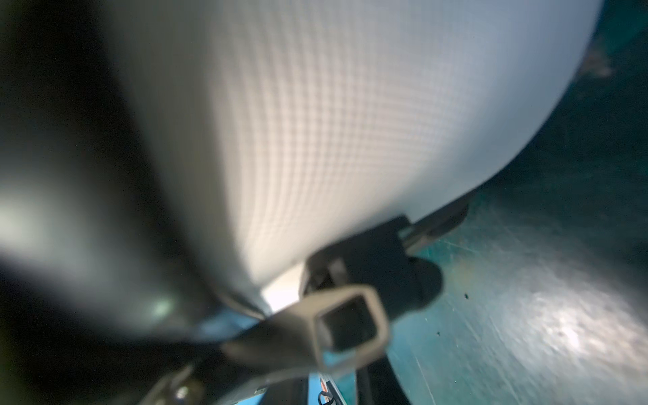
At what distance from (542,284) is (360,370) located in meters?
0.066

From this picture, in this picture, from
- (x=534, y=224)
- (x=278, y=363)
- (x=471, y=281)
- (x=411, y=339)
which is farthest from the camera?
(x=411, y=339)

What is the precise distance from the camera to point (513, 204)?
0.255ft

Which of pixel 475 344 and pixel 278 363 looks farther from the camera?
pixel 475 344

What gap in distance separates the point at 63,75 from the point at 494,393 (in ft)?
0.561

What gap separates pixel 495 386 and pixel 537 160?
0.100m

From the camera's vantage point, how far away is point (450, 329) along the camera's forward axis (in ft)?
0.400

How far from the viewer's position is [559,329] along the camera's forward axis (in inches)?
2.93

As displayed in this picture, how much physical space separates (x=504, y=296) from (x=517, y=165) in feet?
0.164

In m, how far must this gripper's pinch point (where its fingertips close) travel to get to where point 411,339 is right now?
0.102

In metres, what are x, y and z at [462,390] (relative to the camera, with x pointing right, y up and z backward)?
(0.076, -0.105, -0.125)

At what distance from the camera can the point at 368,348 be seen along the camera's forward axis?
0.050 m

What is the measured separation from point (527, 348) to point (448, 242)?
4.3 centimetres

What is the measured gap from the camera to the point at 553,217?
0.068m

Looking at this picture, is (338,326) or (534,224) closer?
(338,326)

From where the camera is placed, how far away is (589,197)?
0.197 feet

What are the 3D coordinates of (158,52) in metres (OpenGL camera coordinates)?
(-0.024, 0.018, -0.032)

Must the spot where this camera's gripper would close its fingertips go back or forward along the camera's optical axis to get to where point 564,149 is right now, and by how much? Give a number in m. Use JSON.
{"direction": "back", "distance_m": 0.032}

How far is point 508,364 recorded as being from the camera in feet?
0.312

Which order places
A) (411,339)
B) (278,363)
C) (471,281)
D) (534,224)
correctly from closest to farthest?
1. (278,363)
2. (534,224)
3. (471,281)
4. (411,339)

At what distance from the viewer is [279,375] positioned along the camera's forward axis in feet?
0.164

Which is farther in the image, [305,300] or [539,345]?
[539,345]

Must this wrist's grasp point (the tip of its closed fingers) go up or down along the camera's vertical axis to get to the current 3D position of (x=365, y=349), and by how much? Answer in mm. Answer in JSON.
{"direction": "up", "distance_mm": 17}

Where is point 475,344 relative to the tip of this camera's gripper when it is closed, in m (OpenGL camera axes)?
(0.073, -0.019, -0.014)

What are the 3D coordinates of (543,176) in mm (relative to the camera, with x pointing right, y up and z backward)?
(66, 3, -68)

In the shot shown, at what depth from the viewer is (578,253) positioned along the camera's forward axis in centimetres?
6.5

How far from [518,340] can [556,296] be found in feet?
0.090
